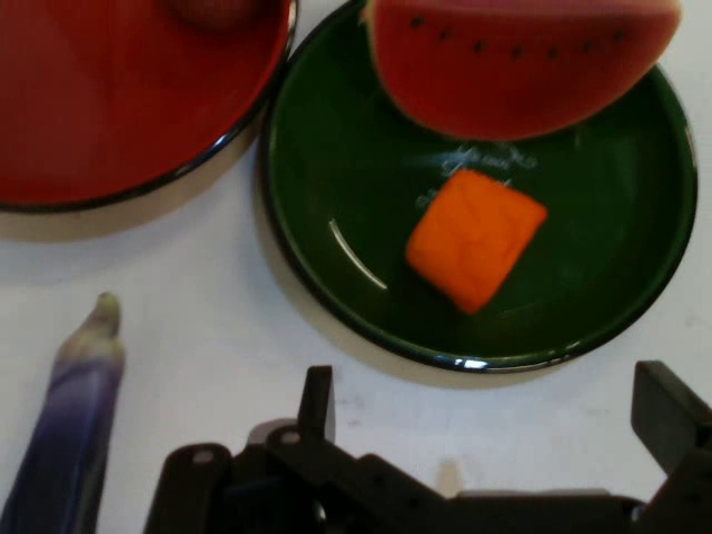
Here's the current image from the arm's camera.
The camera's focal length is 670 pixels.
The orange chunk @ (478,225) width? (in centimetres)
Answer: A grasp on the orange chunk @ (478,225) requires a jaw opening of about 4.7 centimetres.
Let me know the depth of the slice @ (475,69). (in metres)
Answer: The camera sees the slice @ (475,69) at a depth of 0.340 metres.
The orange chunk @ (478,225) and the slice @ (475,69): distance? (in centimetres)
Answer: The 3D distance between the orange chunk @ (478,225) and the slice @ (475,69) comes to 8.6 centimetres.
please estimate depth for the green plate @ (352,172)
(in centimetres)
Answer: From the lens, the green plate @ (352,172) is about 37.6 centimetres away.
